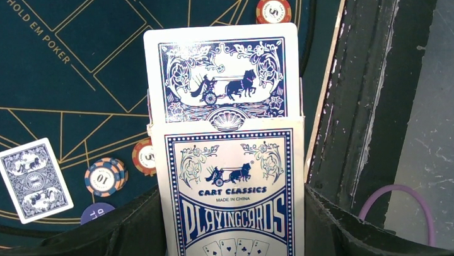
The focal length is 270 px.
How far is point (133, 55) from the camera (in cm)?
31.8
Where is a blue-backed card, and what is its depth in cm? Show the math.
Location: (27, 162)
Opposite edges: (20, 145), (47, 216)
Apparent span = √((47 - 20)² + (216 - 145)²) = 76 px
Physical span ≈ 8.9 cm
Distance from the camera = focal length × physical span / apparent span = 270 × 8.9 / 76 = 31.6 cm
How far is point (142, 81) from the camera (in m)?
0.320
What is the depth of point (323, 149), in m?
0.341
